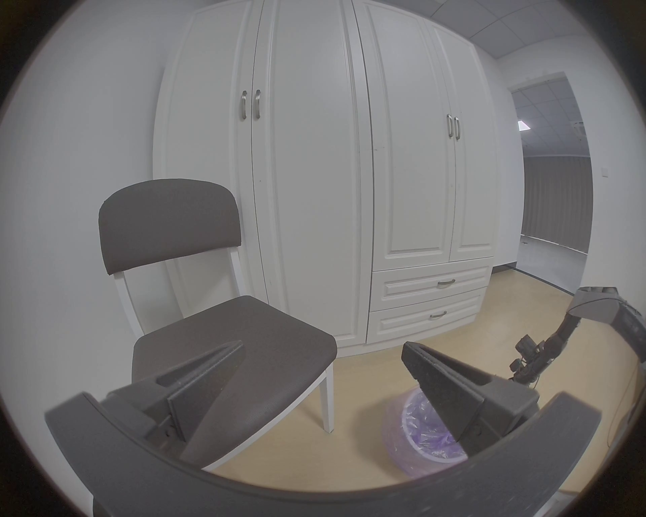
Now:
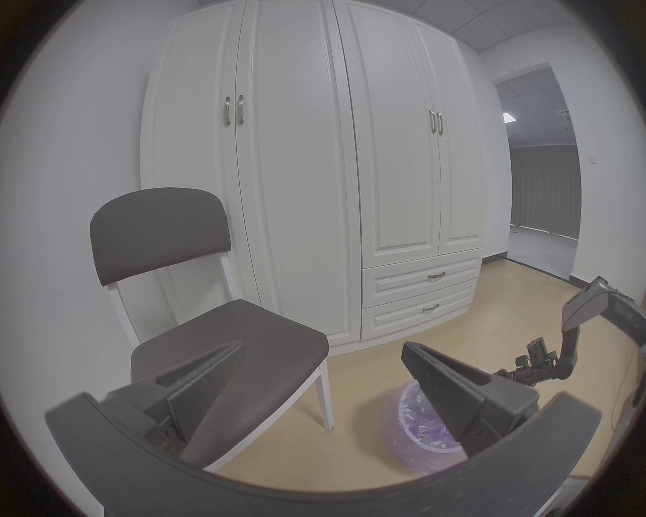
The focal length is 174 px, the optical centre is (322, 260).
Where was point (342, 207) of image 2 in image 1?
[355, 208]
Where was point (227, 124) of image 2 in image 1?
[243, 118]
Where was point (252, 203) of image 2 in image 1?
[264, 199]
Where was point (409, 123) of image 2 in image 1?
[427, 126]
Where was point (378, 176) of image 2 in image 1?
[393, 178]
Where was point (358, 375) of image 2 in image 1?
[361, 378]
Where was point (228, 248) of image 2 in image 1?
[238, 244]
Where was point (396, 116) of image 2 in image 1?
[414, 119]
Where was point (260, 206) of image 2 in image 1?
[272, 203]
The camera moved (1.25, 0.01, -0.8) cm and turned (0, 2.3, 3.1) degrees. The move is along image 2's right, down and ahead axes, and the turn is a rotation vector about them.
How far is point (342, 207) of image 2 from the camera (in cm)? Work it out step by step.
Match in image 1: (355, 208)
Lens distortion: small
Without the rotation = (355, 208) rotated by (0, -2.3, -3.1) degrees = (345, 207)
Disparity in x = 345 - 342 = 3 px, too small to triangulate
Depth by eye: about 58.6 cm
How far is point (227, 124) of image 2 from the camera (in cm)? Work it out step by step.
Match in image 1: (243, 118)
Lens distortion: too large to triangulate
Depth by eye: about 43.3 cm
